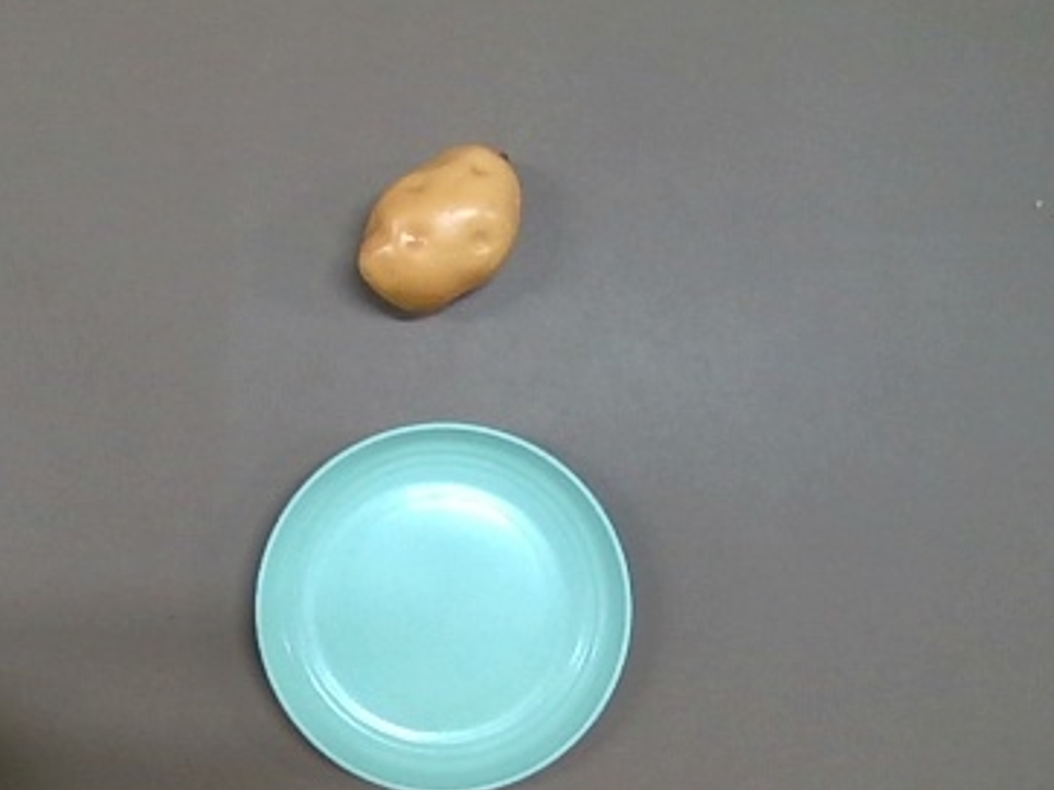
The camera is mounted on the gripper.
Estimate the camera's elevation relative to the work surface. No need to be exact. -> approximately 0.61 m
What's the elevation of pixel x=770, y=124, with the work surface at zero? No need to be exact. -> approximately 0.00 m
